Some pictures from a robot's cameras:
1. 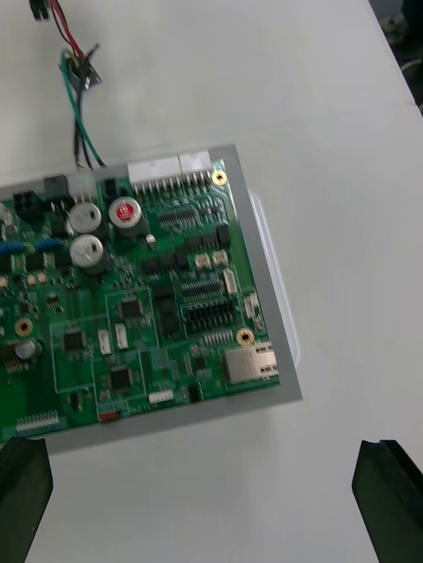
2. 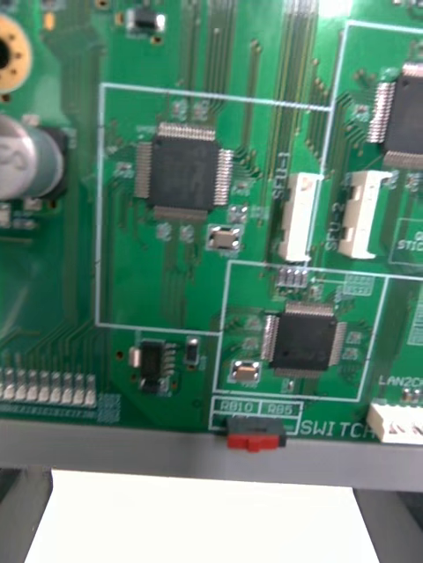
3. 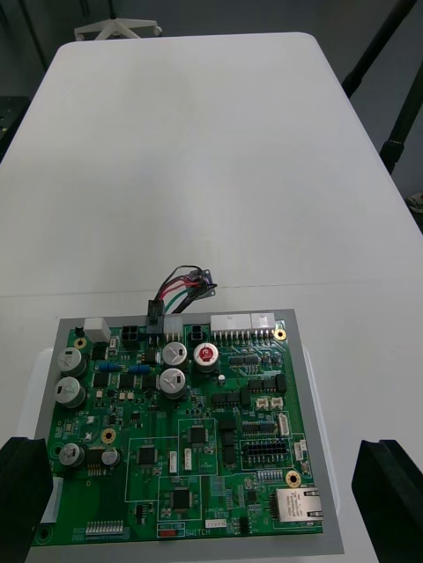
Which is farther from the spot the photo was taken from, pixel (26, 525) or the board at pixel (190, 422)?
The board at pixel (190, 422) is deeper.
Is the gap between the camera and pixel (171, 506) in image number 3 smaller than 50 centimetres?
Yes.
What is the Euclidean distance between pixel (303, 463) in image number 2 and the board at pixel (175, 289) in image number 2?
Around 4.2 centimetres.
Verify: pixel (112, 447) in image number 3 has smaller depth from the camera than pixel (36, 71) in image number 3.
Yes.
